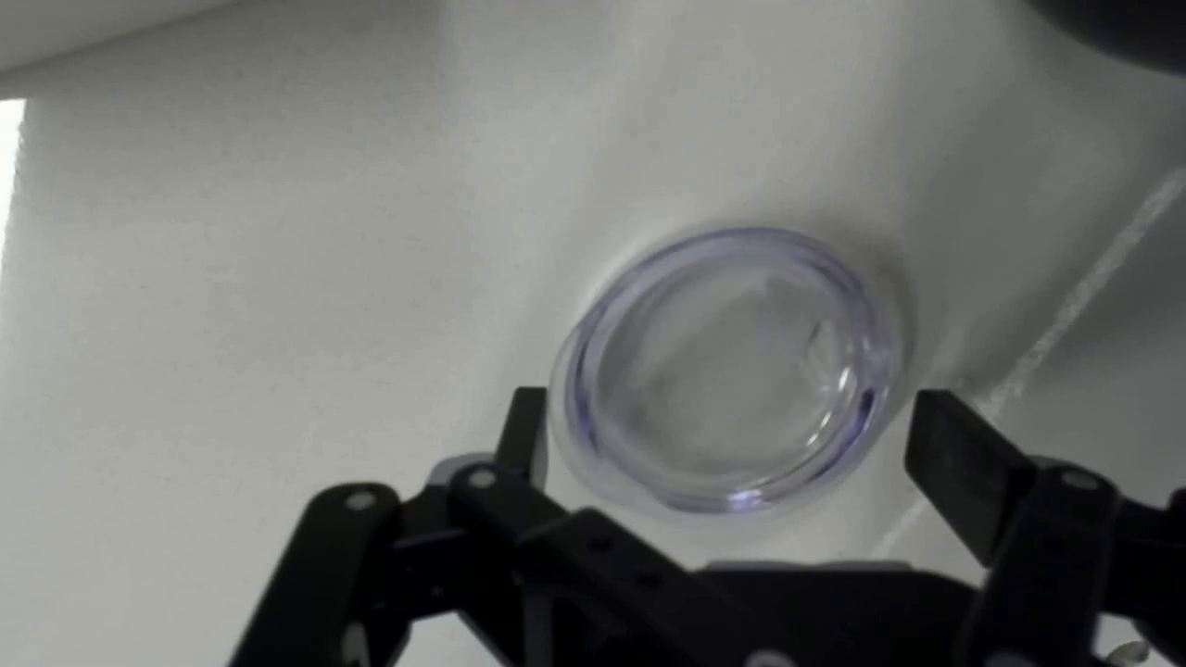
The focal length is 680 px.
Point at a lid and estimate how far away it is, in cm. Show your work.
Position in the image: (723, 371)
Edges: (565, 444), (882, 303)
Span in pixels = sqrt((882 - 565)^2 + (444 - 303)^2) = 347 px
Physical span ≈ 8.9 cm
Distance from the camera = focal length * physical span / span in pixels = 680 * 8.9 / 347 = 17.4 cm
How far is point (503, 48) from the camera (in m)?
0.14
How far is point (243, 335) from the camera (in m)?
0.17
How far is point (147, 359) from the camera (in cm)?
16.8
